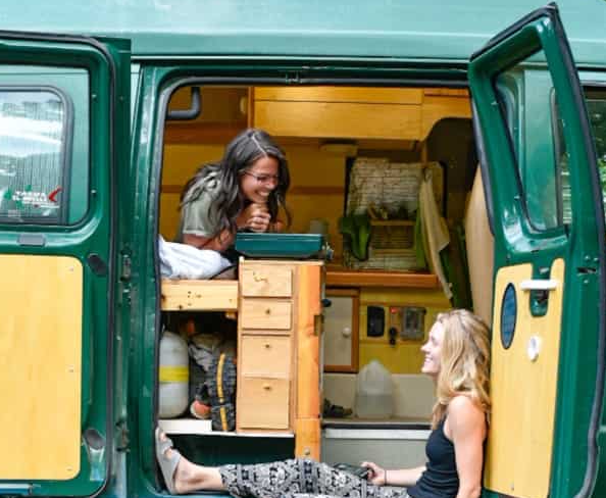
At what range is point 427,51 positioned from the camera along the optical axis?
5.56m

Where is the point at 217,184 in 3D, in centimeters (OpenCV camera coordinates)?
(-37, -28, 606)

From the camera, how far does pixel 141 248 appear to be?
215 inches

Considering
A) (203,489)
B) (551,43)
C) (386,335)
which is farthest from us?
(386,335)

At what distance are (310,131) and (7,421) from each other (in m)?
2.34

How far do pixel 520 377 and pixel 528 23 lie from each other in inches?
49.4

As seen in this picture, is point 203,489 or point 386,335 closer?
point 203,489

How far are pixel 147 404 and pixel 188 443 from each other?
329 millimetres

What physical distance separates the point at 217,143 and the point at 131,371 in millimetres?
2527

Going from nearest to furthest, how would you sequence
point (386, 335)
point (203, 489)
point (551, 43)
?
point (551, 43) → point (203, 489) → point (386, 335)

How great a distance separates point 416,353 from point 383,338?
0.62 ft

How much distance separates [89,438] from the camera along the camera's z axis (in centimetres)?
518

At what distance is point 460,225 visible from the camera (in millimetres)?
7140

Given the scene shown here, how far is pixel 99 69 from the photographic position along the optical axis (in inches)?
201

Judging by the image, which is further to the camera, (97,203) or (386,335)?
(386,335)

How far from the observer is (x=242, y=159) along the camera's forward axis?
601 centimetres

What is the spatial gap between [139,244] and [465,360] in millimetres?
1359

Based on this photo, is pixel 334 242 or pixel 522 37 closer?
pixel 522 37

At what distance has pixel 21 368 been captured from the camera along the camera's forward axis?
5122 millimetres

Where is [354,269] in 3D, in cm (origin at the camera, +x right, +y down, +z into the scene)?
(27, 11, 714)

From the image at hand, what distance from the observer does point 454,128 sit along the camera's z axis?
7118 mm

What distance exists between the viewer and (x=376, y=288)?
7059 mm

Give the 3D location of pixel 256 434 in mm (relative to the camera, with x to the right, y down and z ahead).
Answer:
(-186, 740, 5511)
